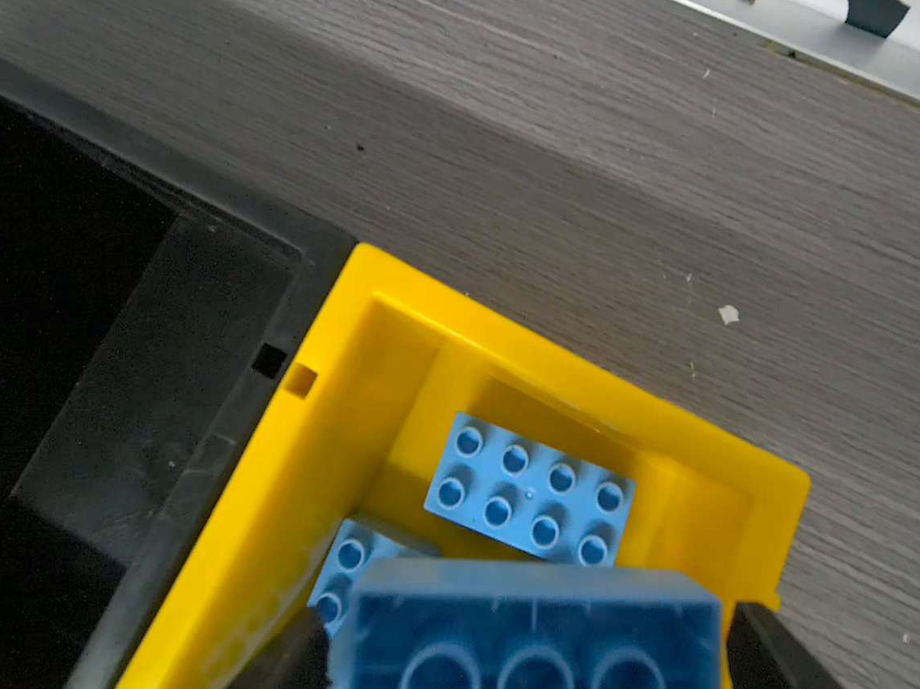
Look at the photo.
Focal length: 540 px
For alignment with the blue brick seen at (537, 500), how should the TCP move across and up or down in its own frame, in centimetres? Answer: right by 0.2 centimetres, then down by 4.0 centimetres
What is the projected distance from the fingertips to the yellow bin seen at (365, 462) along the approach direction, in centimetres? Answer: about 7.8 centimetres
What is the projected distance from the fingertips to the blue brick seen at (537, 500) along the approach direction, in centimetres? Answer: about 7.0 centimetres
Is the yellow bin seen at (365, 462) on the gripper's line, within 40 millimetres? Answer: no
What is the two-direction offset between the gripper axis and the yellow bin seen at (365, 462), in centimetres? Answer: left by 5.4 centimetres, then down by 3.1 centimetres
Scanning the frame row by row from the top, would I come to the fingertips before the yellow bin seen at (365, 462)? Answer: no
